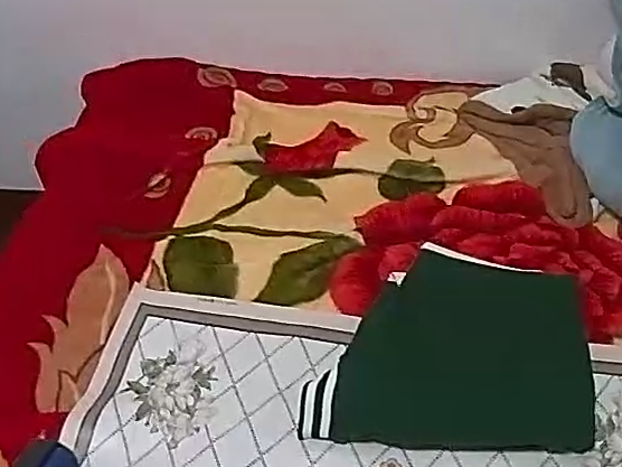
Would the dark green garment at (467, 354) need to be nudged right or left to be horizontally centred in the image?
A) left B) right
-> A
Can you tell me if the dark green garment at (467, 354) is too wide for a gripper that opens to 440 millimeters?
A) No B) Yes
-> A
